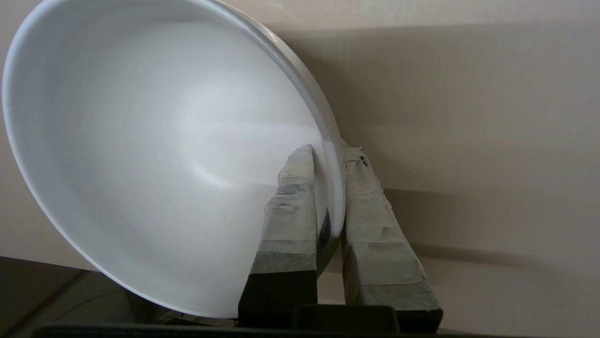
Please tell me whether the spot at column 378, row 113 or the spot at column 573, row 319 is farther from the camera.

The spot at column 573, row 319

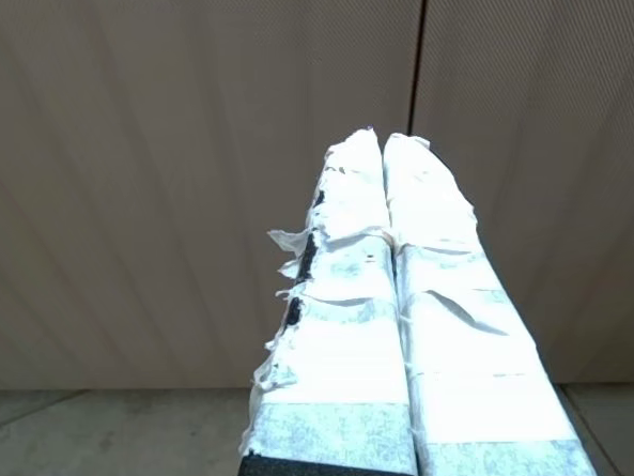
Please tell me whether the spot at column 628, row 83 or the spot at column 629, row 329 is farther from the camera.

The spot at column 629, row 329

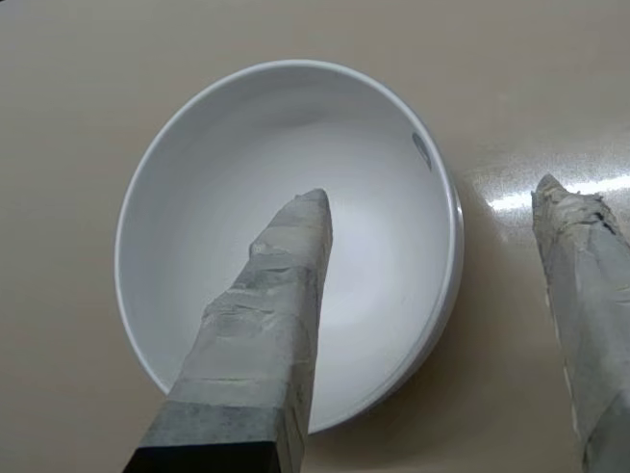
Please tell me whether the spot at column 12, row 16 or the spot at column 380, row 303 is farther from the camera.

The spot at column 12, row 16

